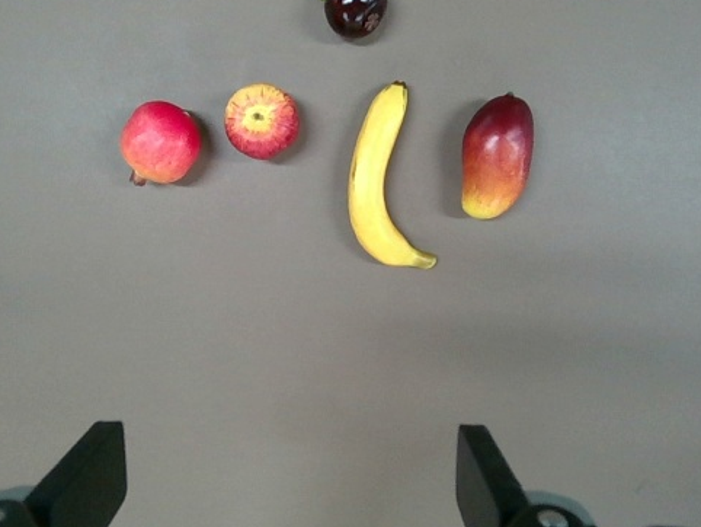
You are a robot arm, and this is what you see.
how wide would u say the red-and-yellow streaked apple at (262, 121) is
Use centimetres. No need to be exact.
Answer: 7
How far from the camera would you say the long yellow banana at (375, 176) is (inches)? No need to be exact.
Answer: 22
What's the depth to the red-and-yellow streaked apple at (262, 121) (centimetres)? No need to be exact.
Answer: 53
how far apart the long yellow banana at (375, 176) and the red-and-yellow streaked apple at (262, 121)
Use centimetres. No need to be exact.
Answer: 12
